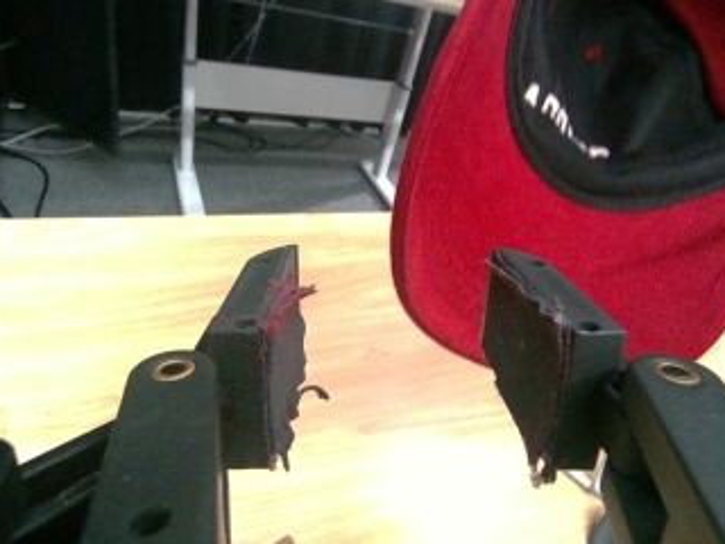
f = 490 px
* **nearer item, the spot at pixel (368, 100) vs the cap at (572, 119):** The cap at (572, 119)
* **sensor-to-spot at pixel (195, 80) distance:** 149.2 centimeters
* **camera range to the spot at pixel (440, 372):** 36.3 centimeters
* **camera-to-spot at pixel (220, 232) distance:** 43.9 centimeters
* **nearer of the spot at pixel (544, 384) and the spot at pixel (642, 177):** The spot at pixel (544, 384)
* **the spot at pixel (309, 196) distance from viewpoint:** 177.2 centimeters
